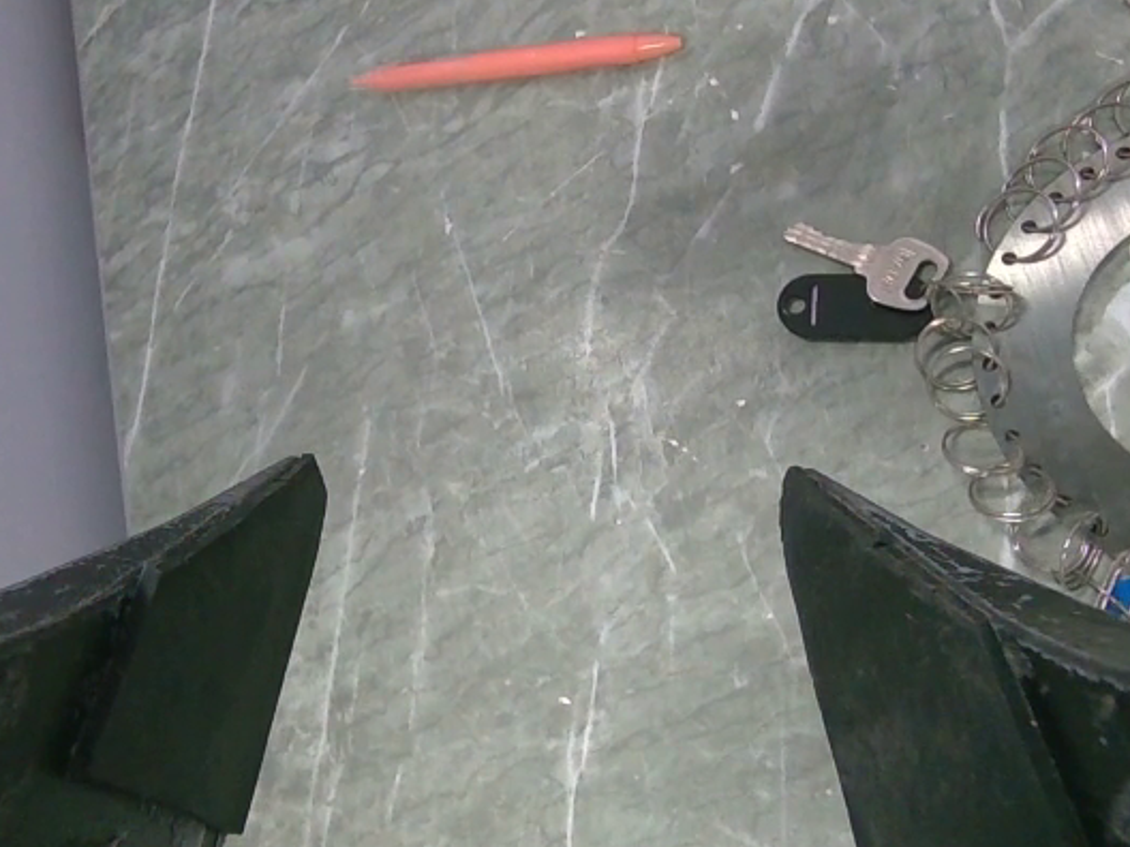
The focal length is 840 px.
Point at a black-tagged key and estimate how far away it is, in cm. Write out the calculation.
Location: (848, 287)
Edge pixels: (854, 274), (854, 343)
Span in the image = 343 − 274 = 69 px
Actual span ≈ 2.3 cm
Distance = focal length × actual span ÷ span in the image = 840 × 2.3 ÷ 69 = 28.0 cm
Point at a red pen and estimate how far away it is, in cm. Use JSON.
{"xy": [514, 63], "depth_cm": 33.0}
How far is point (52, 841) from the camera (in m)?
0.072
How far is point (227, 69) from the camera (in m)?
0.401
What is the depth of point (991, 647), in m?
0.080
